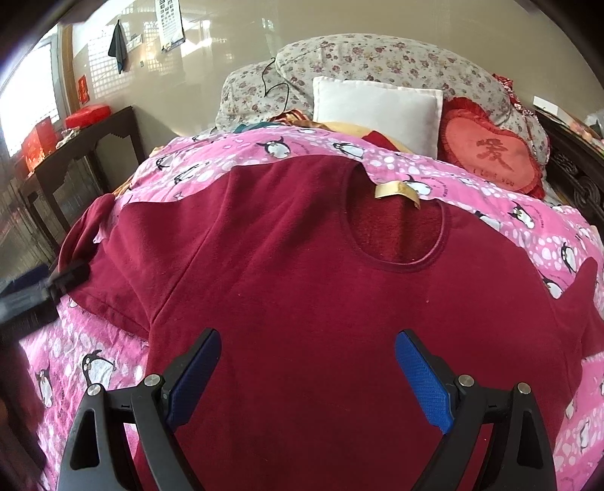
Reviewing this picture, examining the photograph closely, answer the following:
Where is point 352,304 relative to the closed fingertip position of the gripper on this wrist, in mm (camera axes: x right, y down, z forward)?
(33, -11, 30)

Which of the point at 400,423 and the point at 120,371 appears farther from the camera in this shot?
the point at 120,371

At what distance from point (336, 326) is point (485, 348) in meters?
0.12

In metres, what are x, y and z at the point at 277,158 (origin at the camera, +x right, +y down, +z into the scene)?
(-0.033, -0.139, 0.273)

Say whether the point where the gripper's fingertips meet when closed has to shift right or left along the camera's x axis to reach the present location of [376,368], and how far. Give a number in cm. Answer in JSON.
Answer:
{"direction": "right", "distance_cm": 4.6}

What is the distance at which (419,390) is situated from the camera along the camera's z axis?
8.0cm

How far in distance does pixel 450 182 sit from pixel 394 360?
0.26 m

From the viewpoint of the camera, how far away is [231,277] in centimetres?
17.0

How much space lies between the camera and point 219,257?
0.579 ft

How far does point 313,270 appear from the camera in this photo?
172 mm

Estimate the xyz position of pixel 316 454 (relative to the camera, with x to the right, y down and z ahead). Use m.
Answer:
(0.009, 0.118, 0.113)

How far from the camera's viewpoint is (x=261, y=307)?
161mm

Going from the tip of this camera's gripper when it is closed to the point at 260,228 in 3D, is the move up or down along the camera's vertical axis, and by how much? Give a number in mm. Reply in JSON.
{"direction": "up", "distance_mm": 69}

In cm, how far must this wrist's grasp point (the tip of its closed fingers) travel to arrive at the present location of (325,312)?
3.2

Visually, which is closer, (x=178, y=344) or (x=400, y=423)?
(x=400, y=423)

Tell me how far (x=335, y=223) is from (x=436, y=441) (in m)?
0.18

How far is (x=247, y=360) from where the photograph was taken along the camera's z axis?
14.4 cm

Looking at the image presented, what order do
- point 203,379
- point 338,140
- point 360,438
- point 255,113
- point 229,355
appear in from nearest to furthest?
point 203,379, point 360,438, point 229,355, point 338,140, point 255,113

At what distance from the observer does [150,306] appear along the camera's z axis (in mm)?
162

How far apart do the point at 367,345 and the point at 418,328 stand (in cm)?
4.0

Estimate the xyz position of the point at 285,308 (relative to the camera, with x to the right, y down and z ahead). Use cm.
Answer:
(-1.3, 2.8, 16.0)

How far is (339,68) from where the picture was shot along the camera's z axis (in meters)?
0.55

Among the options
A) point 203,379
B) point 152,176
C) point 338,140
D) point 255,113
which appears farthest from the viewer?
point 255,113

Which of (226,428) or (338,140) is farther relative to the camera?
(338,140)

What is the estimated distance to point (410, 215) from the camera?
0.19 metres

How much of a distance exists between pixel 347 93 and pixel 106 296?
0.73 metres

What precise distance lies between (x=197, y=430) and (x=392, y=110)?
740mm
